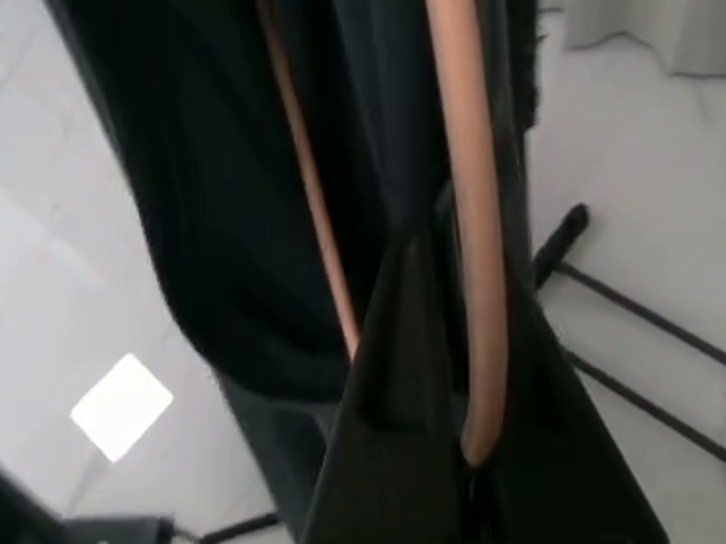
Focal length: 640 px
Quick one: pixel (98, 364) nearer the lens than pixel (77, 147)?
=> yes
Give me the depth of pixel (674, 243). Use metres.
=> 1.14 m
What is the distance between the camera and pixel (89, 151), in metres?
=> 1.55 m
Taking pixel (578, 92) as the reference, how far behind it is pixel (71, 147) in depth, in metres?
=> 0.23 m
